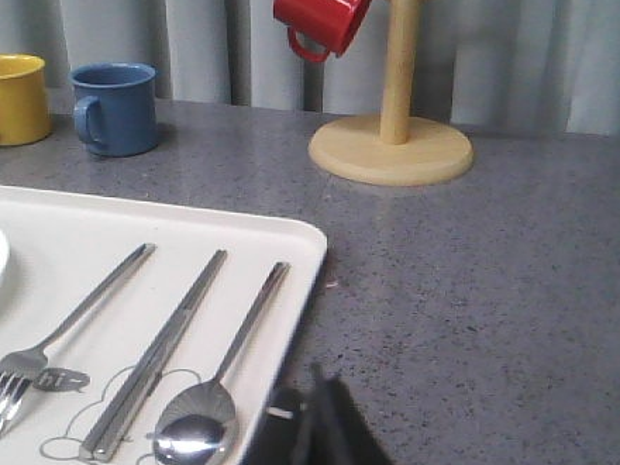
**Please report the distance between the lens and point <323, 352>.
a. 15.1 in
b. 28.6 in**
a

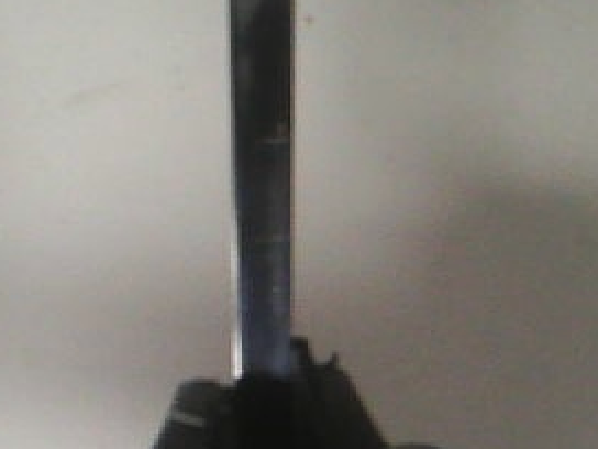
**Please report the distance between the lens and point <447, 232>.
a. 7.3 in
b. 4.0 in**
a

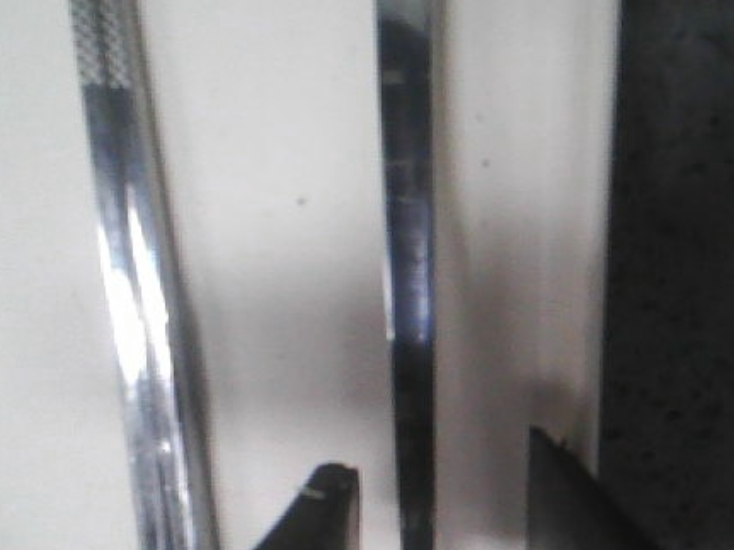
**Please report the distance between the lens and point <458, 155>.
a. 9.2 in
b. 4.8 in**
b

